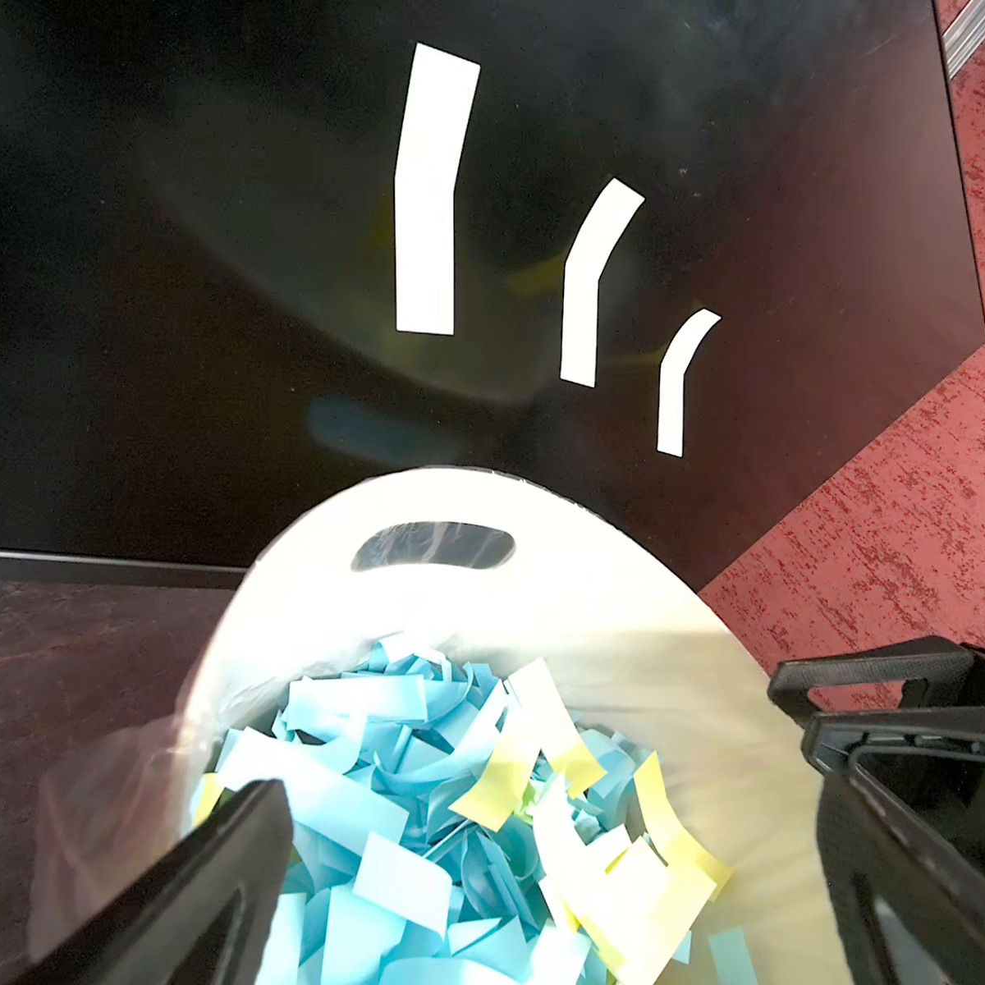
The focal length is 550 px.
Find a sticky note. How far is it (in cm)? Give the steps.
Position in the image: (404, 884)
Edge pixels: (361, 862), (448, 905)
Size in pixels = √((448 - 361)² + (905 - 862)²) = 97 px
True size ≈ 3.3 cm
Depth = focal length · true size / size in pixels = 550 · 3.3 / 97 = 18.7 cm
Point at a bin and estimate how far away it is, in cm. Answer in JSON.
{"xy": [579, 600], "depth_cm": 30.4}
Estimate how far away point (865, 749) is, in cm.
17.7
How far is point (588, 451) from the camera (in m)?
0.320
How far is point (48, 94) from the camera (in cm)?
12.6
